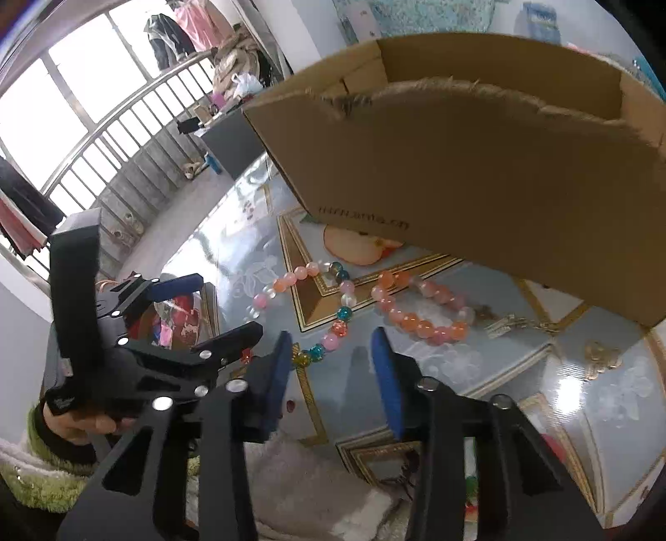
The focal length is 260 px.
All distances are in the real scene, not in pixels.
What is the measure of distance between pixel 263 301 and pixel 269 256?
44 mm

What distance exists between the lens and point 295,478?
0.365 feet

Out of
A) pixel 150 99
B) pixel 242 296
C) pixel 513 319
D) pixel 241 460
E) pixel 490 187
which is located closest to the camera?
pixel 241 460

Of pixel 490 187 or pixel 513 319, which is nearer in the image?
pixel 490 187

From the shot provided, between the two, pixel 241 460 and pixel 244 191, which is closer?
pixel 241 460

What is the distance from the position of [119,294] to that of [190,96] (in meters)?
2.705

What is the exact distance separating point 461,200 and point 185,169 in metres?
2.573

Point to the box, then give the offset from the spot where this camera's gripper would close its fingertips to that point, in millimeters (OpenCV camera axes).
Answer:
(479, 167), offset (62, -82, -41)

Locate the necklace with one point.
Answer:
(291,281)

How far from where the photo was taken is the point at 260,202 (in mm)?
274

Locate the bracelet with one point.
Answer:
[425, 325]

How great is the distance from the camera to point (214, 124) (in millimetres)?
1156

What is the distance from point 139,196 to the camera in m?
1.745

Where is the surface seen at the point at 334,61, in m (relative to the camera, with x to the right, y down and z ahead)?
(0.003, -0.173, 0.153)

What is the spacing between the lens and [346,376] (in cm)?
13.8

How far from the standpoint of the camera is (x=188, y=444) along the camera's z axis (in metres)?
0.058

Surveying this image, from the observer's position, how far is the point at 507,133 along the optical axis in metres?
0.066

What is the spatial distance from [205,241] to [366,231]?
198mm

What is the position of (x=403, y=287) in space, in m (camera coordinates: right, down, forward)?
(0.045, 0.007, 0.154)

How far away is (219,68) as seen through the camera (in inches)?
55.76
